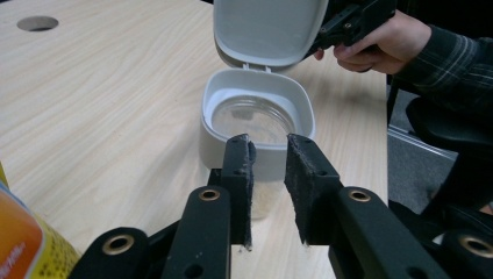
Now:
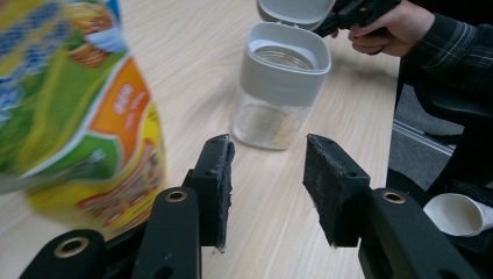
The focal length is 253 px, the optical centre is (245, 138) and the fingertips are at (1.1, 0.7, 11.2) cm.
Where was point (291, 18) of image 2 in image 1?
[261, 58]
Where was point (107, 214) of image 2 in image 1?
out of view
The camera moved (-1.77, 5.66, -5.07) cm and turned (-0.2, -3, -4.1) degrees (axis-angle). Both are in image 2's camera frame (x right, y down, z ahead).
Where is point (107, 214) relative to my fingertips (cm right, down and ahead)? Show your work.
In image 1: out of view, so can't triangulate
Depth by eye ≈ 13.0 cm
Right of the camera = (x - centre x) × depth / focal length = (107 - 245) × 13.0 / 253 = -7.1 cm
Down from the camera = (y - centre y) × depth / focal length = (214 - 138) × 13.0 / 253 = 3.9 cm
Offset = (right, down, depth) - fingertips = (-7.1, 3.9, 13.0) - (1.1, 0.7, 11.2) = (-8.2, 3.2, 1.8) cm
Would the fingertips close on that exact spot? no
